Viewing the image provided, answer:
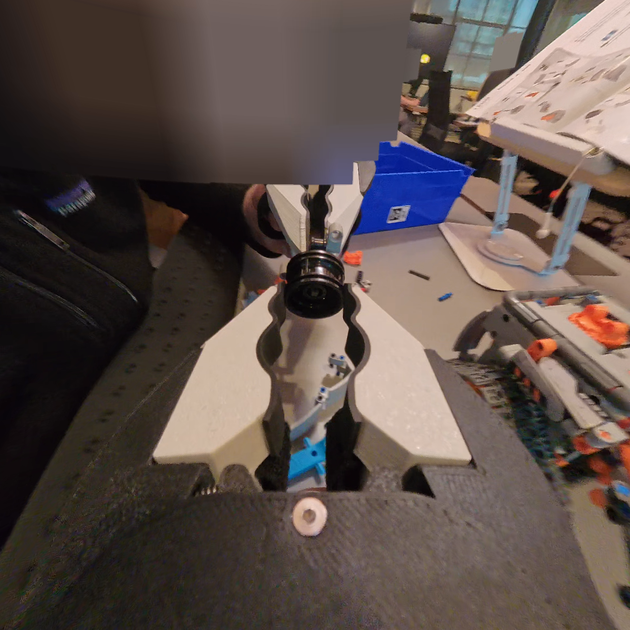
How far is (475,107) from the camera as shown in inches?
21.00

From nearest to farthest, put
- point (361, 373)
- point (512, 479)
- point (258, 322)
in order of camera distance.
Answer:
1. point (512, 479)
2. point (361, 373)
3. point (258, 322)

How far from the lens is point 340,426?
0.23 meters

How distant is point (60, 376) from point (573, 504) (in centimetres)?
38.7

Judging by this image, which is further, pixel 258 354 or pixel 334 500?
pixel 258 354

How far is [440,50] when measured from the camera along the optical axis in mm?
4895

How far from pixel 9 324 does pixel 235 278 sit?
0.668 feet

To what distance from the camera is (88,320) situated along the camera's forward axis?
0.22 metres

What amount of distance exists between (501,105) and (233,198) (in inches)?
18.70

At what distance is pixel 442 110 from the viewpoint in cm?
235.9

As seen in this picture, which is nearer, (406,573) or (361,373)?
(406,573)

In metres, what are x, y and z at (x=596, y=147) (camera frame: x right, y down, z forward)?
(0.296, -0.177, 0.309)

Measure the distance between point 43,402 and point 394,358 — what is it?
0.26m

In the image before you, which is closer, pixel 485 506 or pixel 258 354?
pixel 485 506

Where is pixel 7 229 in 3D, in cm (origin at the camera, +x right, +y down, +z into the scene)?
(-19.4, -5.4, 18.1)

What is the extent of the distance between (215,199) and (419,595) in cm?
39.3

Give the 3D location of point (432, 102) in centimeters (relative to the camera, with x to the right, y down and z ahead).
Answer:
(99.1, -179.2, 247.7)

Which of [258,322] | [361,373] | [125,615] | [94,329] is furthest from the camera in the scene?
[94,329]

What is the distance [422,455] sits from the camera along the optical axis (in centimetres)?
6.3

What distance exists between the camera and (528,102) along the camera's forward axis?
43.6 cm

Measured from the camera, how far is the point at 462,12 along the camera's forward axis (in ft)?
16.53

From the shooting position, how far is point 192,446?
64 millimetres

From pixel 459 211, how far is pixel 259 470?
66.2cm
